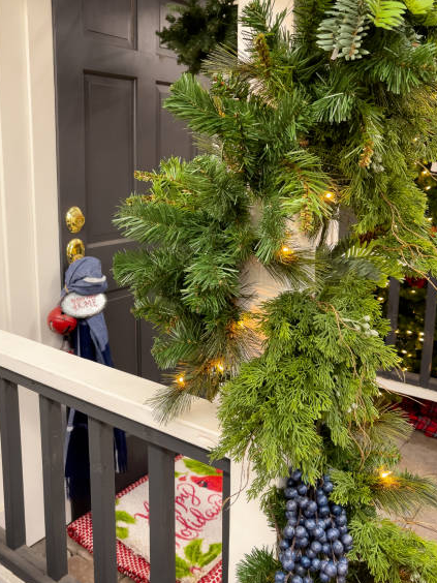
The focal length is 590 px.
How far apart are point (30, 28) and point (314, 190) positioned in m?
1.56

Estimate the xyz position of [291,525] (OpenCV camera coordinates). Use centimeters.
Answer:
(11, 35, 87)

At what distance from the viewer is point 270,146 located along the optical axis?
82cm

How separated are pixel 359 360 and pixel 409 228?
22 centimetres

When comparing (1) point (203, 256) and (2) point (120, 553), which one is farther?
(2) point (120, 553)

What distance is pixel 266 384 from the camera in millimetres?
837

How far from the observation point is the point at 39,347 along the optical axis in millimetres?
1472

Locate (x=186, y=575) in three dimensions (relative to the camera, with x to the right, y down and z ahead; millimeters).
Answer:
(-113, 1004, 2077)

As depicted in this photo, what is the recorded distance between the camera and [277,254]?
86 cm

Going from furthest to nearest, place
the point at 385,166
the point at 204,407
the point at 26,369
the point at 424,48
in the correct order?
the point at 26,369 > the point at 204,407 > the point at 385,166 > the point at 424,48

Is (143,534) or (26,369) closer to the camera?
(26,369)

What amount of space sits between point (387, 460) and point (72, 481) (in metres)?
1.69

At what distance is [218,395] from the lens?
114cm

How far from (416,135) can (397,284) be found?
206 centimetres

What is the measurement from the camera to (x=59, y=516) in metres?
1.45

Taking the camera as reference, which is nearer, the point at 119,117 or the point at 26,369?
the point at 26,369

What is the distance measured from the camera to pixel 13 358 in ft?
4.67

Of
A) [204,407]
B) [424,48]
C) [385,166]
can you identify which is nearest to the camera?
[424,48]

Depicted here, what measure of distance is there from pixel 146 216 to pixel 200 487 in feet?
6.35

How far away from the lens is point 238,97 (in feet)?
2.86

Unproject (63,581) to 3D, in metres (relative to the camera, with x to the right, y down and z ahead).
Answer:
(-0.38, 0.71, 1.45)

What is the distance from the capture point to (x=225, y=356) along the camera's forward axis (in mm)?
944

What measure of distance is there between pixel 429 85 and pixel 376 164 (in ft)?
0.43
